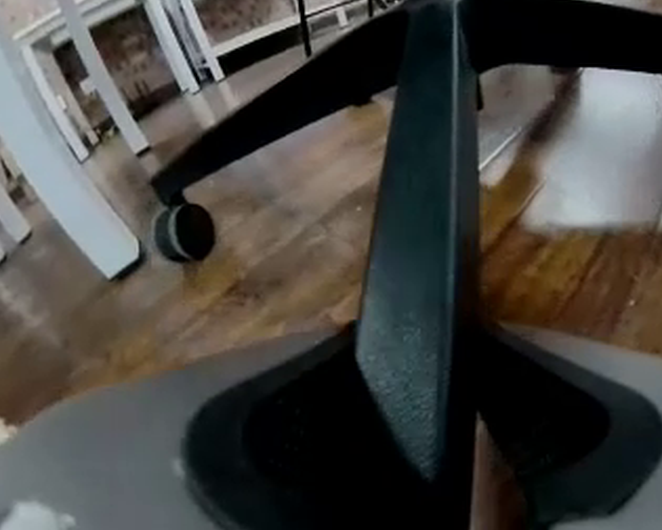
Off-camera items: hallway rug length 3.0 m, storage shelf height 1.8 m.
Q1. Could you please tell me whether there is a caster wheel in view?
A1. Yes, a dark caster wheel is visible on the left side of the photo.

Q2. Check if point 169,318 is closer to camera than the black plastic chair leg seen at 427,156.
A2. no

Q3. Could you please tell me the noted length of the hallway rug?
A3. The hallway rug's length is noted as 3.0 m.

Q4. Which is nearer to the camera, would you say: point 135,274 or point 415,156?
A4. Between point 135,274 and point 415,156, the one that comes first in depth is point 415,156.

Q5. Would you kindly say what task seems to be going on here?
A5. No clear task can be made out, as the view mostly shows a black wheeled base close to the camera.

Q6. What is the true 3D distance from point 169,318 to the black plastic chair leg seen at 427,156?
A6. From point 169,318 to the black plastic chair leg seen at 427,156 it is 30.4 centimetres.

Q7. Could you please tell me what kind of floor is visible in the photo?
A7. It is a shiny brown floor that looks like wood.

